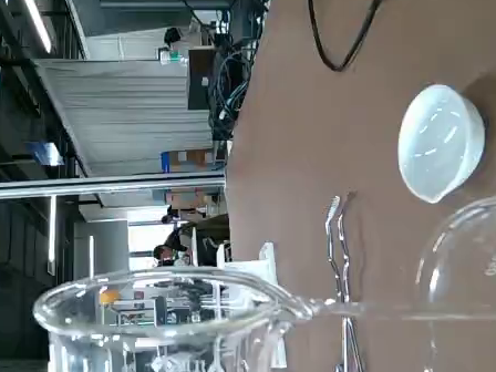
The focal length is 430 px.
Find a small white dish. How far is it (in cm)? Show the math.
Position in the image: (442, 134)
Opposite edges: (408, 188), (467, 99)
Size in the image = √((467 − 408)² + (188 − 99)²) = 107 px
Real size ≈ 6.4 cm
Distance from the camera = focal length × real size ÷ size in the image = 430 × 6.4 ÷ 107 = 25.7 cm
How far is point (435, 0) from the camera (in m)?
0.279
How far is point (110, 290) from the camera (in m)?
0.132
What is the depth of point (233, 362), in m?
0.098
